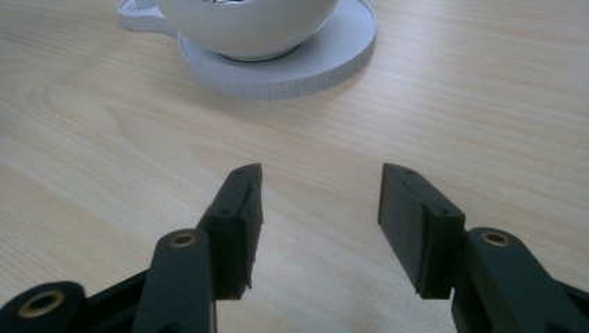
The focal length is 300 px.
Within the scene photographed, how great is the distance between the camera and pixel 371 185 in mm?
172

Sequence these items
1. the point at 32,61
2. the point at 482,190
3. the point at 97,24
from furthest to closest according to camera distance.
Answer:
the point at 97,24 > the point at 32,61 > the point at 482,190

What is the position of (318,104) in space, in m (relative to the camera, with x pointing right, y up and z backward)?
(0.018, 0.044, -0.215)

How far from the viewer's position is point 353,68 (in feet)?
0.748

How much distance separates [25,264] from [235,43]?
0.168 meters

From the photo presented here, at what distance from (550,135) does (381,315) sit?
6.15 inches

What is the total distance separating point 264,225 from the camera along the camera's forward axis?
160mm

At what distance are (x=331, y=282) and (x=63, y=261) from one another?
137mm

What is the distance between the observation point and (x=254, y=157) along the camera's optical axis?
0.620ft

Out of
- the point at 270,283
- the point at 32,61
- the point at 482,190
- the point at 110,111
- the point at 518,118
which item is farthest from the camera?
the point at 32,61

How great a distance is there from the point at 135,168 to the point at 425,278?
0.177 m

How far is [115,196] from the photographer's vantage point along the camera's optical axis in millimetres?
177

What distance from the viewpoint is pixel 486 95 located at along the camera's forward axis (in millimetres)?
210

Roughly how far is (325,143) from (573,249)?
0.440 feet

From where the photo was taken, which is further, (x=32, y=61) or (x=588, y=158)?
(x=32, y=61)

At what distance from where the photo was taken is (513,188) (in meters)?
0.164

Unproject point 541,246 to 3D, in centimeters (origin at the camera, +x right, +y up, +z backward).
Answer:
(11.9, -3.8, -14.4)

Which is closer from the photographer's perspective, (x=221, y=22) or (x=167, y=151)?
(x=221, y=22)

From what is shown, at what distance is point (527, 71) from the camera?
0.221m

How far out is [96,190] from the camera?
7.10 inches

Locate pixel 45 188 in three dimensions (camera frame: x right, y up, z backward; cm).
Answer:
(-15.3, -1.3, -18.4)

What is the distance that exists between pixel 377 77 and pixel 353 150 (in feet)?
0.249
